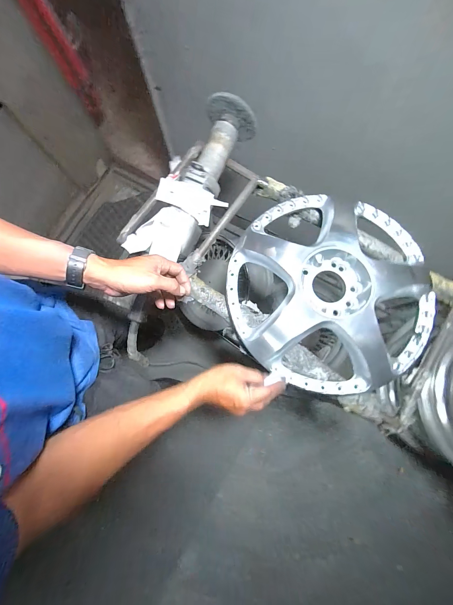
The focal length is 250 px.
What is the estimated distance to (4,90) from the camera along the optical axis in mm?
809

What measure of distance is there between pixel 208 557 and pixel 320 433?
2.212 ft

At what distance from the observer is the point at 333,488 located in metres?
1.04

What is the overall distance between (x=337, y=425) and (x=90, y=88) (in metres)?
1.77

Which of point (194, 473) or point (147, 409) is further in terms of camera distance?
point (194, 473)

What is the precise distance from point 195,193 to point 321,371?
0.45m

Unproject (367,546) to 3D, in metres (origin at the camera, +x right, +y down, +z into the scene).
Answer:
(0.548, 0.950, 0.961)

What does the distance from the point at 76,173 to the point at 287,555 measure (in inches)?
71.92

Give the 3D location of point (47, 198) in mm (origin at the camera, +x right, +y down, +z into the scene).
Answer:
(-831, -481, 1145)

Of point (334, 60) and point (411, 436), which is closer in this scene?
point (334, 60)

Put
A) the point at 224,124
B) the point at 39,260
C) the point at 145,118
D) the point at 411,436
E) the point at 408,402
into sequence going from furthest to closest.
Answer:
the point at 145,118
the point at 411,436
the point at 224,124
the point at 408,402
the point at 39,260

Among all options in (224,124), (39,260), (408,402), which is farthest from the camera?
(224,124)

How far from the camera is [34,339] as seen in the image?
28.3 centimetres

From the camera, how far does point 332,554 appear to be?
98.9 centimetres

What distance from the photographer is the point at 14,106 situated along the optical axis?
0.86 m

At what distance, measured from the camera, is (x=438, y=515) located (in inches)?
40.79

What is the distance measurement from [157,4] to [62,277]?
0.67 metres

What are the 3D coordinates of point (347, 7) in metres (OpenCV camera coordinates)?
(0.219, -0.531, 0.445)

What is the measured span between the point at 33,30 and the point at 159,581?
2.03 m

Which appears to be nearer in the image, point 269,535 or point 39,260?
point 39,260

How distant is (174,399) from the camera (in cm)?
38.1

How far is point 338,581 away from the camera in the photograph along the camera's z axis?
1008mm

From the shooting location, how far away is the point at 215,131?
0.55m
